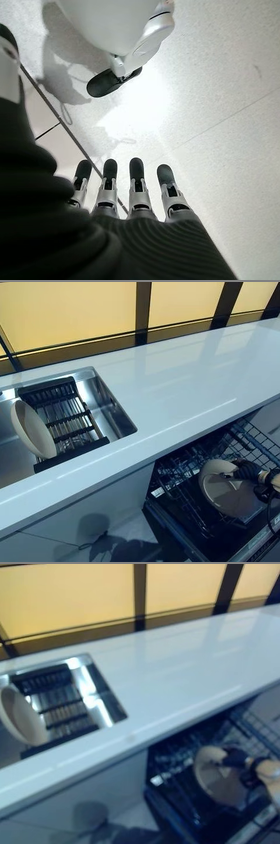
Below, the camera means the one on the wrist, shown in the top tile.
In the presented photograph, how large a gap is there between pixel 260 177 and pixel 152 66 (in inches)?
22.66

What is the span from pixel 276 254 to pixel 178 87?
0.79 meters

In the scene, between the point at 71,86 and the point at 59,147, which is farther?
the point at 71,86

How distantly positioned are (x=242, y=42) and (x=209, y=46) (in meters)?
0.10

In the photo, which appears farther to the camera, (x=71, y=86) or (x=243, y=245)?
(x=243, y=245)

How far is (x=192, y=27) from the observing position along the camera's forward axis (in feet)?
1.89

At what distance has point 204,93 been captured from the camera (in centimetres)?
64.0

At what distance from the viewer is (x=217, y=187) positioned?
744mm

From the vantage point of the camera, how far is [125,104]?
596 millimetres

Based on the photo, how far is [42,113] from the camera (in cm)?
40.7

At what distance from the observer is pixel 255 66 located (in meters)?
0.65

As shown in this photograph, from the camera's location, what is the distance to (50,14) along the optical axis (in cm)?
48.3

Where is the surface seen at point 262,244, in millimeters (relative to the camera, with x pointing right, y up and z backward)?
(471, -408, -835)

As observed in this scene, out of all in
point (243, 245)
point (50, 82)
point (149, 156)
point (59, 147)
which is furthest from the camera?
point (243, 245)

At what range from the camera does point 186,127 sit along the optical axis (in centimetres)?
66.0

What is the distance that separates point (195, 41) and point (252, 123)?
1.136ft

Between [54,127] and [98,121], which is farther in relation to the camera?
[98,121]

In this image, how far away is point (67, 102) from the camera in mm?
553

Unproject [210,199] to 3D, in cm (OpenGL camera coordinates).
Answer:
(25.5, -21.8, -74.8)

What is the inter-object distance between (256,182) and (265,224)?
0.18 meters

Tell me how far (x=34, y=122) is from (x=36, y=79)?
242 millimetres

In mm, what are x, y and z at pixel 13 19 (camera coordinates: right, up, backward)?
(-354, 339, -465)

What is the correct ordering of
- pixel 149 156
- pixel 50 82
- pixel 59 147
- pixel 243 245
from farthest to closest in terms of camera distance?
pixel 243 245, pixel 149 156, pixel 50 82, pixel 59 147
